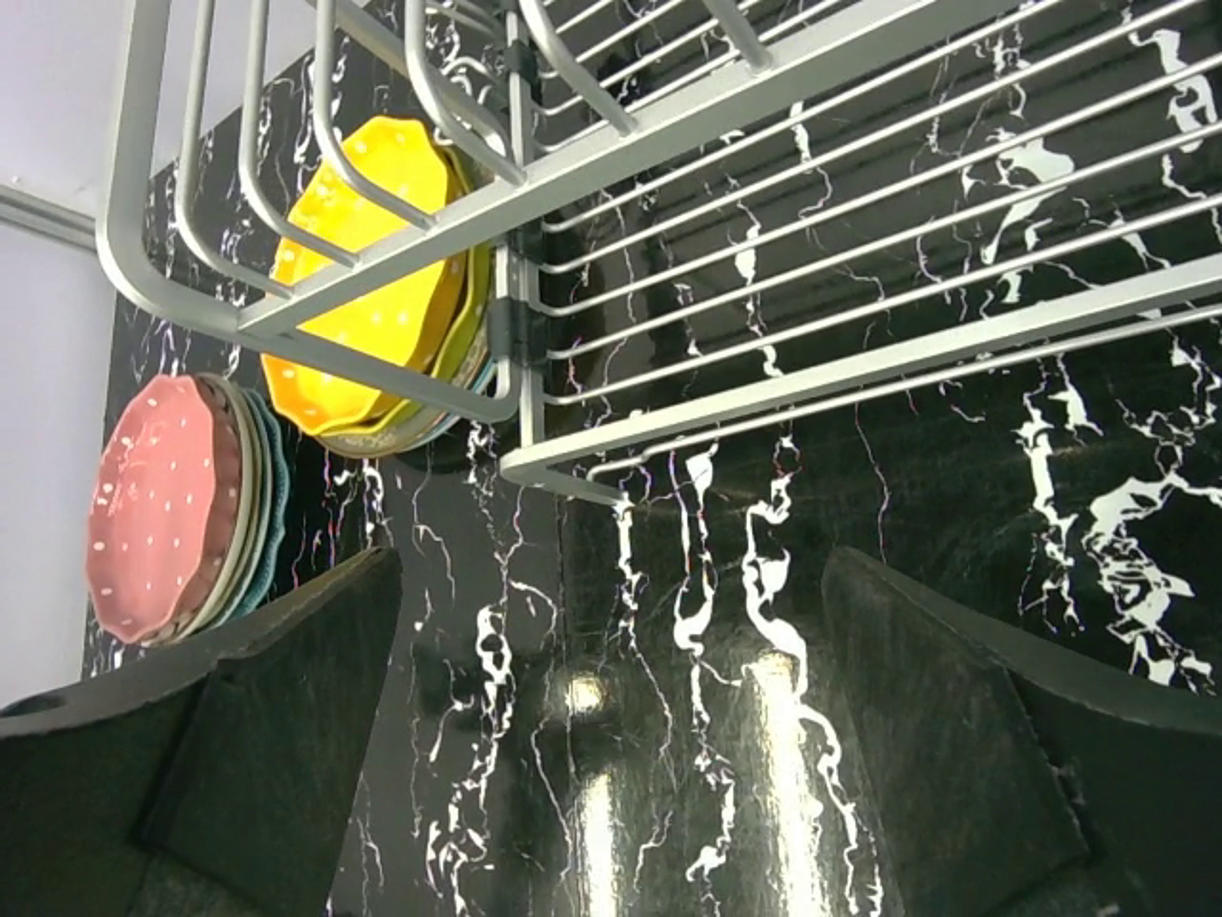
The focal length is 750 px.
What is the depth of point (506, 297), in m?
0.338
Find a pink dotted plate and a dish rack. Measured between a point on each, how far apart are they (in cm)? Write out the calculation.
Pink dotted plate: pixel (163, 514), depth ≈ 55.3 cm
Dish rack: pixel (766, 85), depth ≈ 13.5 cm
Difference across the image ≈ 38.1 cm
Depth difference = 55.3 - 13.5 = 41.8 cm
Total distance = √(difference across the image² + depth difference²) = √(38.1² + 41.8²) = 56.6 cm
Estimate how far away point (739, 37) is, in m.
0.125
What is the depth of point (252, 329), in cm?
22.4
